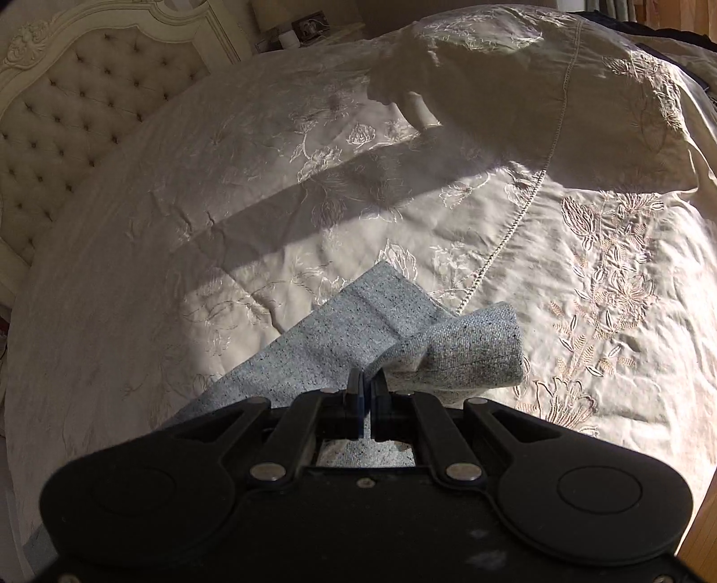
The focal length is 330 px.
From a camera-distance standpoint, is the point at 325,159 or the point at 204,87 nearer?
the point at 325,159

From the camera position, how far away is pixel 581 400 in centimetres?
22.5

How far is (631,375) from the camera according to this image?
21.8cm

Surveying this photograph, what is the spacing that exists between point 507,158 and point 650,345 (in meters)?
0.298

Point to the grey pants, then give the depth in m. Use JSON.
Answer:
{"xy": [341, 341], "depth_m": 0.321}

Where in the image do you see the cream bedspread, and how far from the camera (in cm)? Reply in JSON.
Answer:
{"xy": [606, 278], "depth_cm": 26.8}

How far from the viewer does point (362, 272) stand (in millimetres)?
364

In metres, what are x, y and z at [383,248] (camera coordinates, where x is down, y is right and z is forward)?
(-0.058, 0.017, 0.372)

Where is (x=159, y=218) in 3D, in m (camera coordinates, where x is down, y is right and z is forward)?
(-0.176, -0.454, 0.606)

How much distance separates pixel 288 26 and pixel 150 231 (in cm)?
151.5

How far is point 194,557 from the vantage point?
33mm

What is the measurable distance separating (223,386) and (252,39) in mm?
1820

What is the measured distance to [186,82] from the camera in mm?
1189

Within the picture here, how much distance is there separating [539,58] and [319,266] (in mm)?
442

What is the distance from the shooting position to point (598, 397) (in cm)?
21.9

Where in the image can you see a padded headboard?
[76, 102]

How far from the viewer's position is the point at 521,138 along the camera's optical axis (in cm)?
38.7

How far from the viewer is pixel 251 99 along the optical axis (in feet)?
2.793

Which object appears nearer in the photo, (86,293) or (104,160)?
(86,293)

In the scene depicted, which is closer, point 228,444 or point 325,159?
point 228,444
